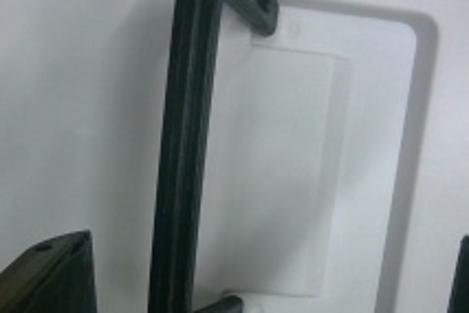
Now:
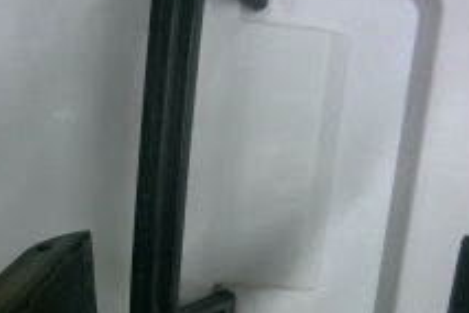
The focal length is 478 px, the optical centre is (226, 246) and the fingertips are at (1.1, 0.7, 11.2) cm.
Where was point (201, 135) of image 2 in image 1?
[213, 151]
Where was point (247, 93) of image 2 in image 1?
[256, 112]
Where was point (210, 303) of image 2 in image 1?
[220, 308]
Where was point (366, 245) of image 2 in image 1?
[367, 254]
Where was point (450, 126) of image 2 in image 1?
[446, 145]
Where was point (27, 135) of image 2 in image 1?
[51, 149]
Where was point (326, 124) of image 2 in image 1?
[330, 141]
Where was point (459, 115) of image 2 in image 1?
[454, 134]
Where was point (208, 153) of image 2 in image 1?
[219, 168]
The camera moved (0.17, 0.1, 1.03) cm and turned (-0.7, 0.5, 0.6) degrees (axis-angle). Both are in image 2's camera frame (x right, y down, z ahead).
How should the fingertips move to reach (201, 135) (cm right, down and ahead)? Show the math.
Match in image 1: (213, 151)
Lens distortion: small
With the camera's turn undone = (213, 151) rotated by (0.7, -0.5, -0.6) degrees = (208, 145)
Shift in y = 145 − 135 = 10 px
Pixels from centre = 145 − 246 = -101 px
Depth = (focal length × move down − pixels from centre × move ahead) / shift = (478 × 0.1 − (-101) × 1.03) / 10 = (47.8 − (-104.03)) / 10 = 151.83 / 10 = 15.2 cm
Right of the camera = (x − centre x) × depth / focal length = (201 − 226) × 15.2 / 478 = -0.8 cm
Down from the camera = (y − centre y) × depth / focal length = (135 − 246) × 15.2 / 478 = -3.5 cm
From the fingertips = (right, down, depth) − fingertips = (-0.8, -3.5, 15.2) − (1.1, 0.7, 11.2) = (-1.9, -4.2, 4.0) cm
Between the fingers? no
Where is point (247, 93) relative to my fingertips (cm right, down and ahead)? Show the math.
Match in image 1: (256, 112)
Lens distortion: small, but there's too little parallax to triangulate reliably
Depth ≈ 14.8 cm
Right of the camera = (x − centre x) × depth / focal length = (247 − 226) × 14.8 / 478 = 0.7 cm
Down from the camera = (y − centre y) × depth / focal length = (93 − 246) × 14.8 / 478 = -4.7 cm
From the fingertips = (right, down, depth) − fingertips = (0.7, -4.7, 14.8) − (1.1, 0.7, 11.2) = (-0.4, -5.4, 3.6) cm
Between the fingers? no
